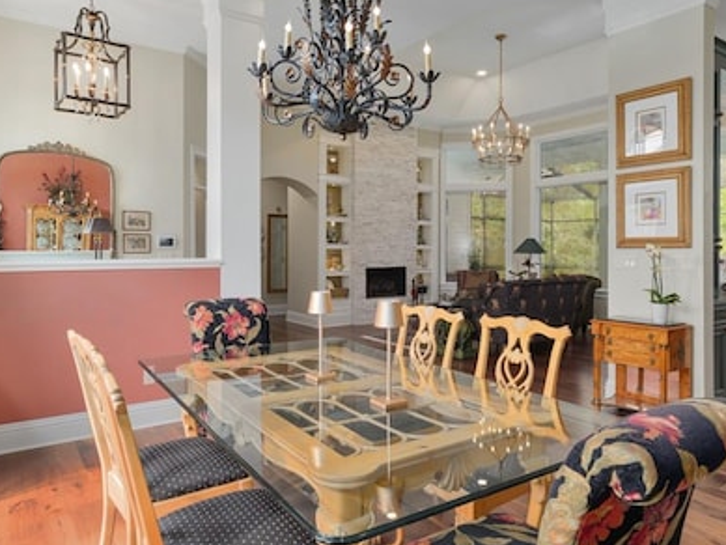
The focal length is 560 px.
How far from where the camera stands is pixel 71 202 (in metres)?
5.94

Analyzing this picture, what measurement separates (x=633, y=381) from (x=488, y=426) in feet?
9.83

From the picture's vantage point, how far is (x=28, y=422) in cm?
359

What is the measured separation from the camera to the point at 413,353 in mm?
2944

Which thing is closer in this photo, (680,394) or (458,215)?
(680,394)

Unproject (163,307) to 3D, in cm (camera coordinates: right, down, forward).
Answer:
(-140, 24, 399)

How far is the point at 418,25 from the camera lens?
551 centimetres

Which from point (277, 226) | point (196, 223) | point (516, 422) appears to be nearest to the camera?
point (516, 422)

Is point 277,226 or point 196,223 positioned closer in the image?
point 196,223

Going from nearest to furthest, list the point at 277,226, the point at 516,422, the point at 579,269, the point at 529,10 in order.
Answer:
1. the point at 516,422
2. the point at 529,10
3. the point at 579,269
4. the point at 277,226

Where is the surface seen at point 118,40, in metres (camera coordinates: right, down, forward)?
(-2.56, -2.44, 5.90)

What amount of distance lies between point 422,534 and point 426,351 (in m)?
0.87

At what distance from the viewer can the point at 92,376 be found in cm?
152

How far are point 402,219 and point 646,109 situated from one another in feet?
17.7

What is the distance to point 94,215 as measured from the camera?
601 centimetres

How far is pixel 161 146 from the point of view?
20.8ft

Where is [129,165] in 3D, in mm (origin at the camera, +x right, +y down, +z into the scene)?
(-2541, -1178, 6186)

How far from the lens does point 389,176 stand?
9155mm

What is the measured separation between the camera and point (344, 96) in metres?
2.60

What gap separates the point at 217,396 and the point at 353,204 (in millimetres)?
6872

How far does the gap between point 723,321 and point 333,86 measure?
11.7ft

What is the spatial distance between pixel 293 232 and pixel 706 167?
6.76m
